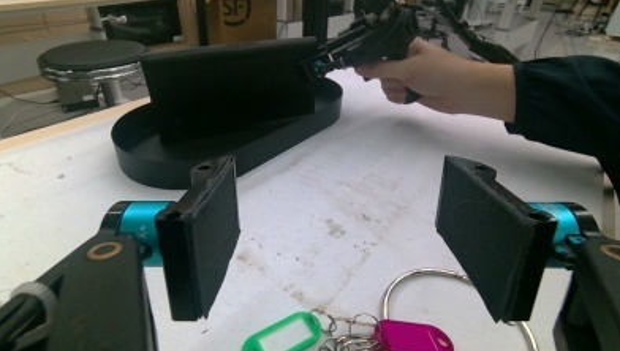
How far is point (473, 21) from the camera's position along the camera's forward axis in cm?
451.3

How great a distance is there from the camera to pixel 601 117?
1.096ft

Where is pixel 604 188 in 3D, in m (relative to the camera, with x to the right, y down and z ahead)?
(0.295, 0.013, 0.341)

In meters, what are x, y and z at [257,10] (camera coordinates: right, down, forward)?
(-0.395, -1.228, 2.544)

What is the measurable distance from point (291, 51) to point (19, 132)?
1.891 meters

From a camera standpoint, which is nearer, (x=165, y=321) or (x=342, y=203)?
(x=165, y=321)

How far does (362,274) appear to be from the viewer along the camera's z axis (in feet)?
0.787

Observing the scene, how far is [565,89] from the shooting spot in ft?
1.122

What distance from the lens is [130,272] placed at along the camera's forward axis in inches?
2.40

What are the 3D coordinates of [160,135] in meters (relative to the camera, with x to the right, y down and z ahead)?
(-0.160, -0.043, 0.366)

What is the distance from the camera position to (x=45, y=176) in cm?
31.8

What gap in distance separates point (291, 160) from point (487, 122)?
285 millimetres

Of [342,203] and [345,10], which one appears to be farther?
[345,10]

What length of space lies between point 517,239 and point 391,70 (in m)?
0.343

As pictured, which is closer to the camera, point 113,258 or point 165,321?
point 113,258

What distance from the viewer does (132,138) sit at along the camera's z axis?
0.371m

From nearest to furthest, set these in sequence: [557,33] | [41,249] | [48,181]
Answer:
[41,249]
[48,181]
[557,33]

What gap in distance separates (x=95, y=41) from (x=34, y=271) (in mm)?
1204

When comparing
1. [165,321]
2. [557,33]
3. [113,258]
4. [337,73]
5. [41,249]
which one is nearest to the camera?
[113,258]

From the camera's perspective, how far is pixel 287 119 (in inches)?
17.07

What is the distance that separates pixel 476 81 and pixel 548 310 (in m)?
0.243

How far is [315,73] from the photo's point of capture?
0.398 m

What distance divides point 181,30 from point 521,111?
2873mm
